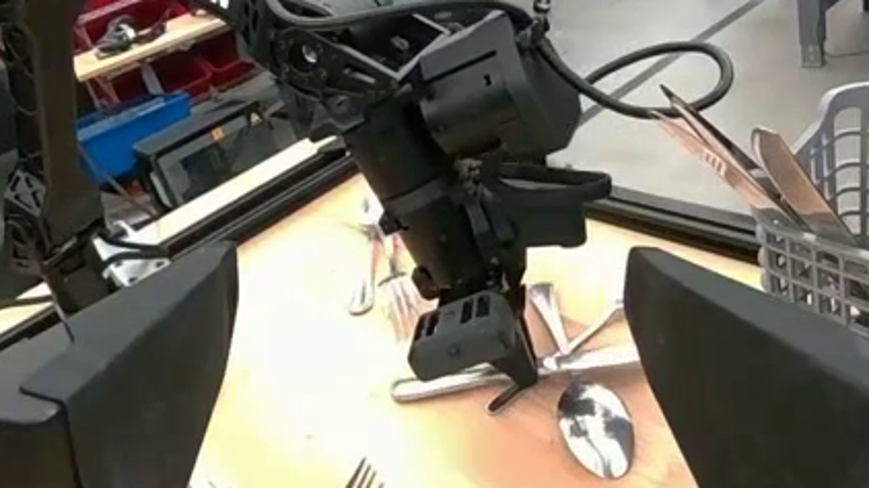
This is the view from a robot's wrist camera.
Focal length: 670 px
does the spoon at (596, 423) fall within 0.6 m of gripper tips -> Yes.
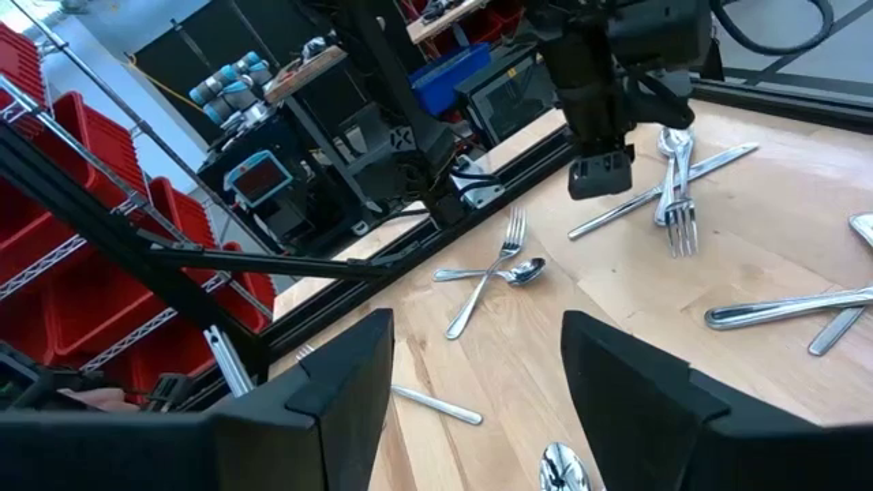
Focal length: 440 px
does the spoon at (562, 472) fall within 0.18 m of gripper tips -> No.
